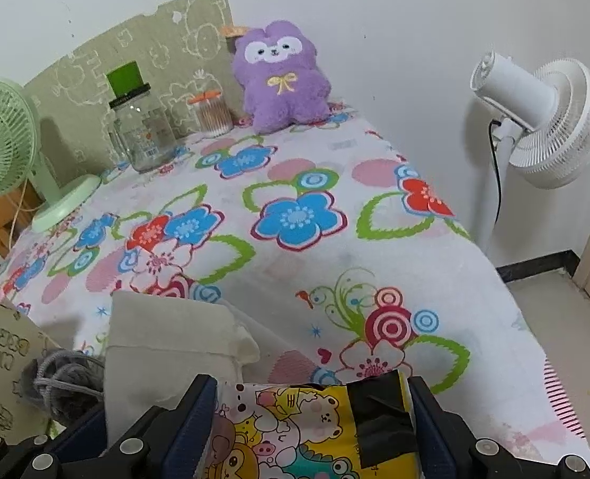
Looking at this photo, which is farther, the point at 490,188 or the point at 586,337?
the point at 586,337

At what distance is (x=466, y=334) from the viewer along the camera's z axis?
160mm

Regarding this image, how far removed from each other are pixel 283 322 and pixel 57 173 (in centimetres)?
71.2

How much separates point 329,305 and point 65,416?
18.6 centimetres

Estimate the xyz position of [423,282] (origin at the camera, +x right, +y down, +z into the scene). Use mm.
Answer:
(82, 26, 196)

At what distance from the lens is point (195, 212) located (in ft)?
1.107

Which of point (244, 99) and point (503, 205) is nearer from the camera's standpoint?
point (244, 99)

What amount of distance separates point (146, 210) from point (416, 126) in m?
0.564

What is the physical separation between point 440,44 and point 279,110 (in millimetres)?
390

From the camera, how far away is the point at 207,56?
53.3 cm

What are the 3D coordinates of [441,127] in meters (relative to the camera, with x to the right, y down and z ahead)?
(0.323, -0.265, 0.656)

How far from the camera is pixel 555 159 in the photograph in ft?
1.342

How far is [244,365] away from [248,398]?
74mm

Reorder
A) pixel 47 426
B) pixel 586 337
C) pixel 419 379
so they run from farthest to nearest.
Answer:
pixel 586 337 > pixel 47 426 > pixel 419 379

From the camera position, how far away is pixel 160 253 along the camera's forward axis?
293 mm

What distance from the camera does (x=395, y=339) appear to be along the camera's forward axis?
0.555ft

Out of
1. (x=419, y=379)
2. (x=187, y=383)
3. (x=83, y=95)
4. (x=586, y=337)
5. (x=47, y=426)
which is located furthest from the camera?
(x=586, y=337)

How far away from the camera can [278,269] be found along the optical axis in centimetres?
23.6

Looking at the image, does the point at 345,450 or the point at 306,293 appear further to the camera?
the point at 306,293

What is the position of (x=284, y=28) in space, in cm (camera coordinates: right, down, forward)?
(-2.3, -37.5, 48.6)

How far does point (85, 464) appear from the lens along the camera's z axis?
0.058 m

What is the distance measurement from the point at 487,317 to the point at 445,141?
625 mm

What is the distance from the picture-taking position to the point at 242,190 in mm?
350
